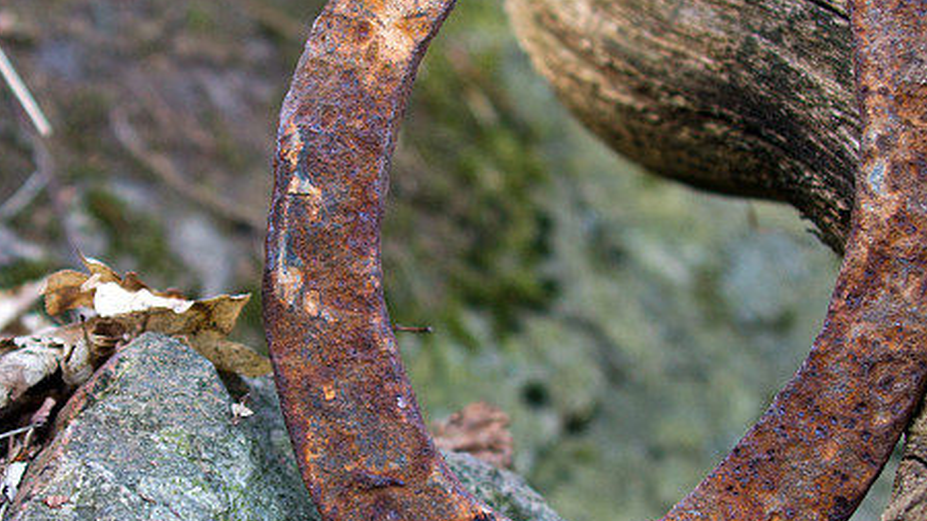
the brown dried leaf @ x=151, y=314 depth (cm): 40.0
